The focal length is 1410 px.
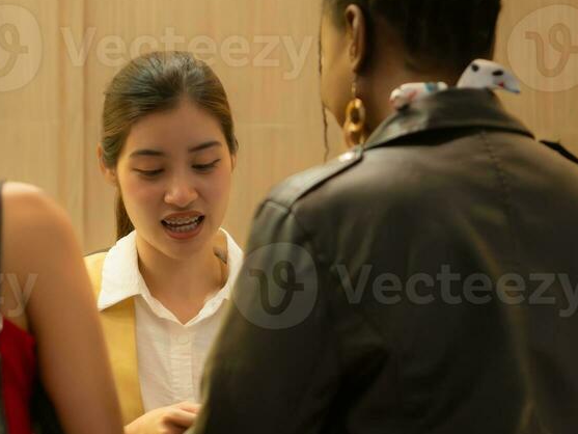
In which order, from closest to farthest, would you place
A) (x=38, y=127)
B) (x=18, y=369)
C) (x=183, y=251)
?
(x=18, y=369), (x=183, y=251), (x=38, y=127)

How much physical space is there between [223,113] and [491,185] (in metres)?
1.46

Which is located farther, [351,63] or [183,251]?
[183,251]

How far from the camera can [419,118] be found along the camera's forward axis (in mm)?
1343

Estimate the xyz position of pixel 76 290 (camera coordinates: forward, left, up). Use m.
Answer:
(1.25, 0.19, -0.06)

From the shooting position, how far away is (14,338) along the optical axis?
123cm

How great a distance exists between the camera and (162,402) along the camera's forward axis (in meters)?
2.76

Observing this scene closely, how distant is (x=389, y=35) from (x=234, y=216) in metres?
2.94

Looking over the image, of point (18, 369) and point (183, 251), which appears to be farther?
point (183, 251)

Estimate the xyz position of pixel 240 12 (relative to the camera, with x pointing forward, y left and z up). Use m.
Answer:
(4.30, 0.15, 0.61)

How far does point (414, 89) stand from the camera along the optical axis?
1.37m

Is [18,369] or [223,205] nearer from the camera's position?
[18,369]

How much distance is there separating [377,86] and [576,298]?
0.28 metres

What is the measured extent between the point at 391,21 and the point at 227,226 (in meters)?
2.94

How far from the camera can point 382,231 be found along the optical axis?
1.28 m

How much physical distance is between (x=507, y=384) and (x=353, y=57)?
36 centimetres

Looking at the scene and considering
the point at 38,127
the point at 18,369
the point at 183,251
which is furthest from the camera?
the point at 38,127

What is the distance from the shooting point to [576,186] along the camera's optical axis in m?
1.39

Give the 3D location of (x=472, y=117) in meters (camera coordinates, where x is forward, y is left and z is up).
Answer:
(1.35, -0.17, 0.09)

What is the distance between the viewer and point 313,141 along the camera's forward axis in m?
4.38

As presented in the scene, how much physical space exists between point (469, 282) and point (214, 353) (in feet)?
0.77

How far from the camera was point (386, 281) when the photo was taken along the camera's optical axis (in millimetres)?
1272

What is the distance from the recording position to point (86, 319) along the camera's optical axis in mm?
1259
